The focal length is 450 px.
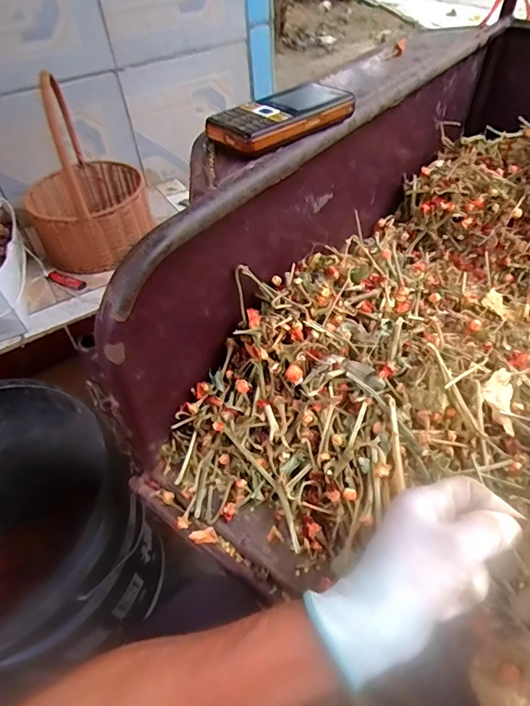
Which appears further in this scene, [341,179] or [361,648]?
[341,179]

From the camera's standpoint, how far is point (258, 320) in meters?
0.42

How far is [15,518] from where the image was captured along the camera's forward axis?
2.335 feet

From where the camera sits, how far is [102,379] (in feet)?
1.10

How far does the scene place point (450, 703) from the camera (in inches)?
12.00

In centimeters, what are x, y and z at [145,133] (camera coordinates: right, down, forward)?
(-27.2, -50.0, 101.4)

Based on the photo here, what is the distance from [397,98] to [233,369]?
332 mm

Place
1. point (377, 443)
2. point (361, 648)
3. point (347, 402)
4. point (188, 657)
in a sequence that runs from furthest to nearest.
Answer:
1. point (347, 402)
2. point (377, 443)
3. point (188, 657)
4. point (361, 648)

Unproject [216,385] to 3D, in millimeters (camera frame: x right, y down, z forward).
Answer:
(-48, 31, 434)

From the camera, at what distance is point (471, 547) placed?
254 millimetres

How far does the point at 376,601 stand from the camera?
0.25m

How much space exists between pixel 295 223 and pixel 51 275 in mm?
574

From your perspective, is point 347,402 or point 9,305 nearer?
point 347,402

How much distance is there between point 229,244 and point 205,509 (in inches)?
9.25

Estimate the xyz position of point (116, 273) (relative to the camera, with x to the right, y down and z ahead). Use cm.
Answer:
(-9.4, -5.0, 28.2)

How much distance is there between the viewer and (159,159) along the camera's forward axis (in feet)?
3.58

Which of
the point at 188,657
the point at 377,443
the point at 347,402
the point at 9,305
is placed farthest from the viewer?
the point at 9,305

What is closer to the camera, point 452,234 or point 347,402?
point 347,402

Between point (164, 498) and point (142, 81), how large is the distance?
848 millimetres

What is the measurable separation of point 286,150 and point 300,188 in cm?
6.3

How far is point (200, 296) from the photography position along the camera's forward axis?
1.245 ft

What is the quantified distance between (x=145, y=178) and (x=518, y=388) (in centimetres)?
100.8

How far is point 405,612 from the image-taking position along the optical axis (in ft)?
0.81
